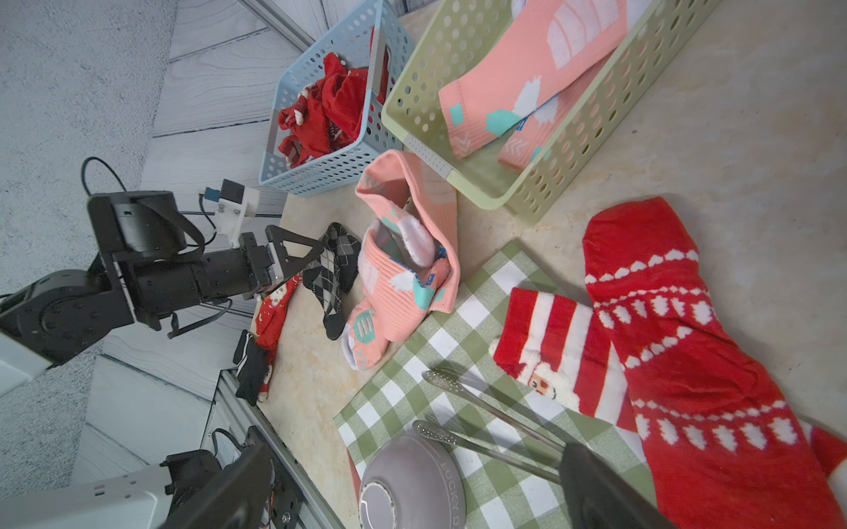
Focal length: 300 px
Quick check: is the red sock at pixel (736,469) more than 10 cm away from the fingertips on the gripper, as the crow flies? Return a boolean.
True
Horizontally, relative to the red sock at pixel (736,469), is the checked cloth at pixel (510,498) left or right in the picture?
left
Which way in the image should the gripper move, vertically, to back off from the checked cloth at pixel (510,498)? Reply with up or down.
up
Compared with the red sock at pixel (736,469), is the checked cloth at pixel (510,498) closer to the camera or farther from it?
farther
